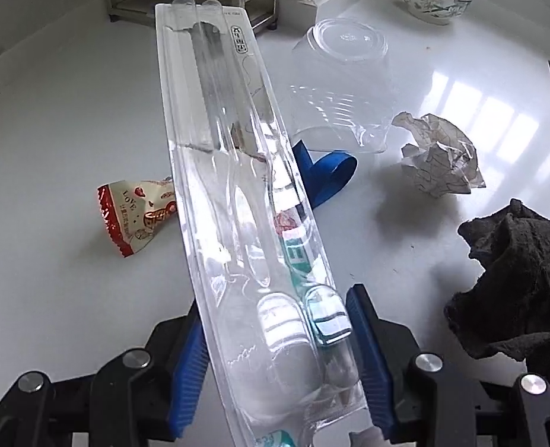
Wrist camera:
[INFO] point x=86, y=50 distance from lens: 357 mm.
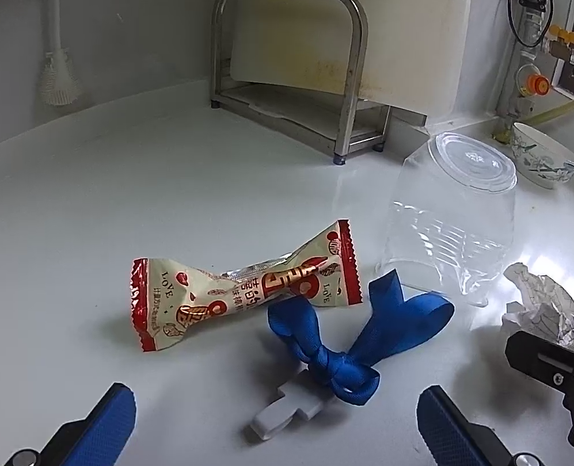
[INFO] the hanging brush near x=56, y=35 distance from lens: 264 mm.
